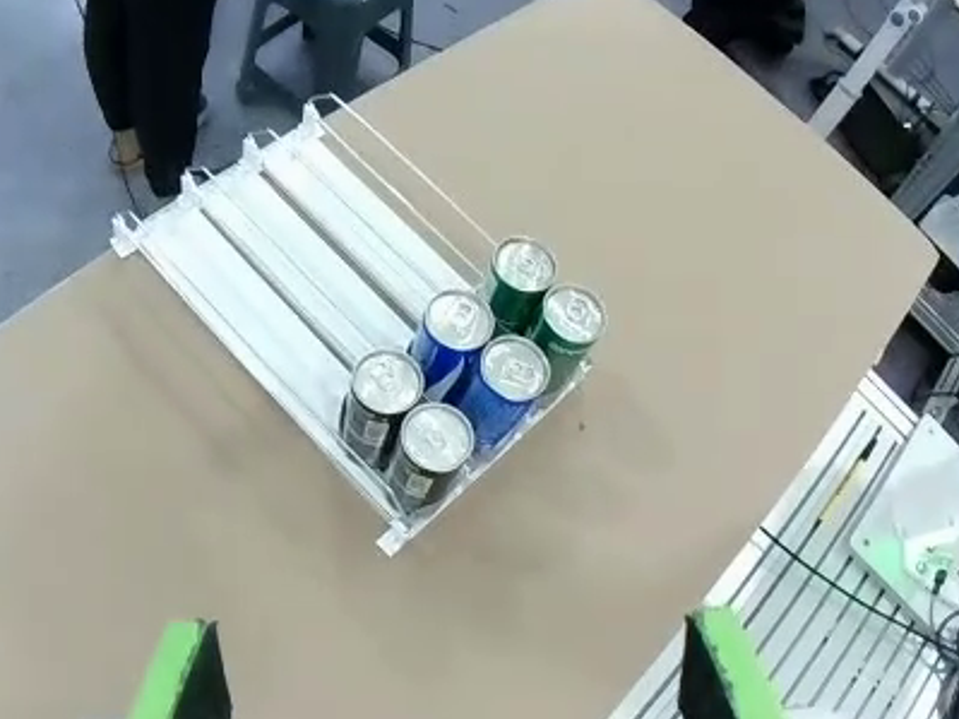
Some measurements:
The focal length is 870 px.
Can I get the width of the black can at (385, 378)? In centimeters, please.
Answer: 4.4 centimeters
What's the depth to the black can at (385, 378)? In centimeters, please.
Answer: 61.4 centimeters
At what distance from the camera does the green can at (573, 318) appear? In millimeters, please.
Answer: 649 millimeters
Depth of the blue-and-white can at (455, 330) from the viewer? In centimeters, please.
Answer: 62.3 centimeters
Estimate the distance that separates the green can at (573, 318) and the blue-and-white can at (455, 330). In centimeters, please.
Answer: 9.3 centimeters
